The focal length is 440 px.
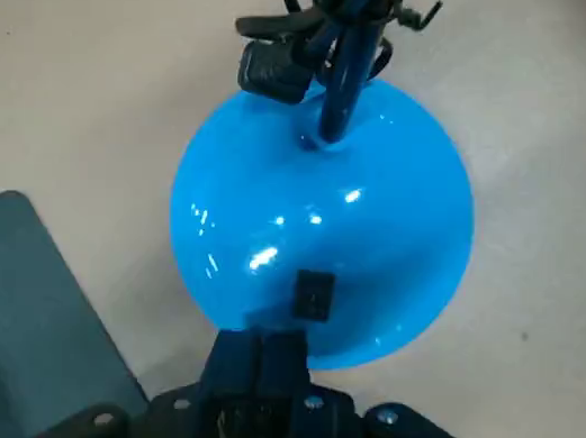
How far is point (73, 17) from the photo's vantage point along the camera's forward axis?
223 mm

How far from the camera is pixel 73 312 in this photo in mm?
204

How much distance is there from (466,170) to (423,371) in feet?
0.317

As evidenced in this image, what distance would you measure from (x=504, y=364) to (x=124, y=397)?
6.89 inches

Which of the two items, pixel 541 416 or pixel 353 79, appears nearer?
pixel 353 79

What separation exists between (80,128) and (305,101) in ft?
0.372

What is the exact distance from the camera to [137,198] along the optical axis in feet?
0.691

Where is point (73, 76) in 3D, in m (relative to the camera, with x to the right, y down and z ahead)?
(-0.112, -0.073, 0.219)

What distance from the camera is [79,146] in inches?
8.45

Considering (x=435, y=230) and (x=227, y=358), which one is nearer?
(x=227, y=358)

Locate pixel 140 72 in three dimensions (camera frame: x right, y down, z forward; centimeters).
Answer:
(-7.7, -7.4, 21.9)

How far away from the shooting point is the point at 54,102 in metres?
0.218

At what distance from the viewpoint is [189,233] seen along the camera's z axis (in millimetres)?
197

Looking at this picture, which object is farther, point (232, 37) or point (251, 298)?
point (232, 37)

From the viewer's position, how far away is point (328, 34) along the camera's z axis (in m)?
0.131

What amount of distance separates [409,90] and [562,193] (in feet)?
0.288

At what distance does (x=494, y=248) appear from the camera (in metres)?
0.204

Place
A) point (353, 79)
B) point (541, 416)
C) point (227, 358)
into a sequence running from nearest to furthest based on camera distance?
point (227, 358) → point (353, 79) → point (541, 416)

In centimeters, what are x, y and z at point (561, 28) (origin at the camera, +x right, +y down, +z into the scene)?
(13.4, -9.5, 21.6)

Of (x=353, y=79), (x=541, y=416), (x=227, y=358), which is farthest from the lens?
(x=541, y=416)

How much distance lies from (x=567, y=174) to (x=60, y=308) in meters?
0.250

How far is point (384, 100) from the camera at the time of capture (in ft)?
0.658

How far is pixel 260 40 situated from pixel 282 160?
0.056 metres
